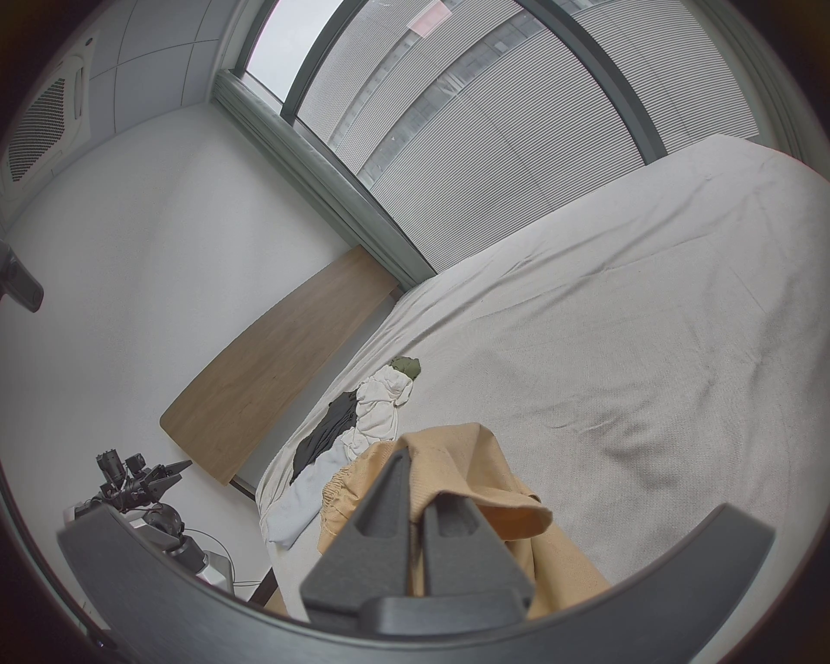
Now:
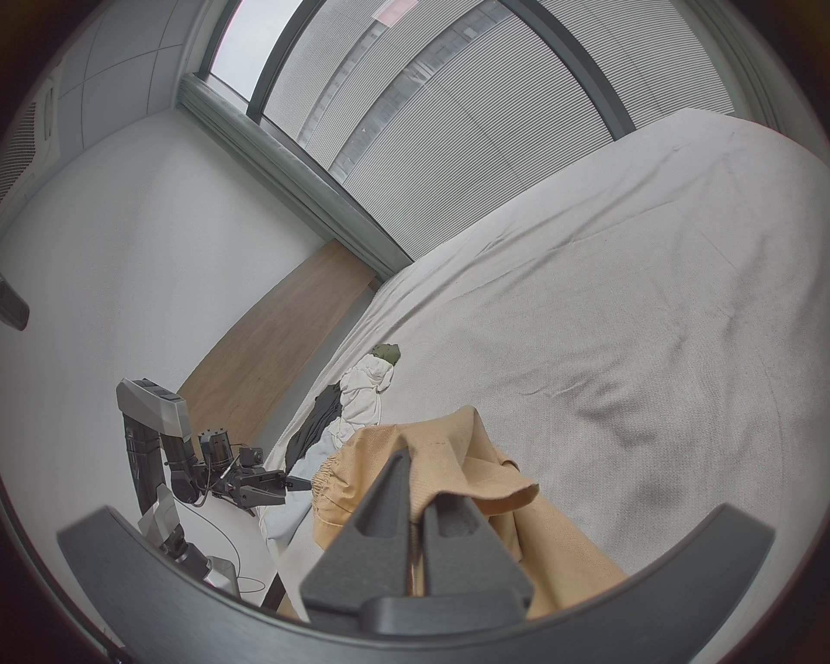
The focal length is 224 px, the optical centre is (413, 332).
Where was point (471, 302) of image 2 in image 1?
[498, 323]
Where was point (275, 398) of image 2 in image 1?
[288, 399]
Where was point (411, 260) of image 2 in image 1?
[434, 271]
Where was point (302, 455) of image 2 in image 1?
[312, 461]
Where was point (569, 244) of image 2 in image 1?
[602, 271]
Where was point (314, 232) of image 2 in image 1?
[339, 236]
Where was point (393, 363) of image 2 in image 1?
[413, 378]
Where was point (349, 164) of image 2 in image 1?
[377, 170]
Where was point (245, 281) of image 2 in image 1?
[269, 280]
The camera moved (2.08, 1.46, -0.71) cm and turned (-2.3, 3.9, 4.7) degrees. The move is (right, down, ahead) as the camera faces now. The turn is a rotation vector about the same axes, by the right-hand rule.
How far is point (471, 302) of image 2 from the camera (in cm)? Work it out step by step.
Same point in image 1: (498, 323)
Lens distortion: small
Corrected for the turn = (498, 323) rotated by (2.3, -3.9, -4.7) degrees = (480, 308)
Shift in x = 480 - 471 = 9 px, too small to triangulate
Estimated depth ~ 50.2 cm
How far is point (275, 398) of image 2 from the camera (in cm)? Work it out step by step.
Same point in image 1: (288, 399)
Lens distortion: too large to triangulate
Estimated depth ~ 90.4 cm
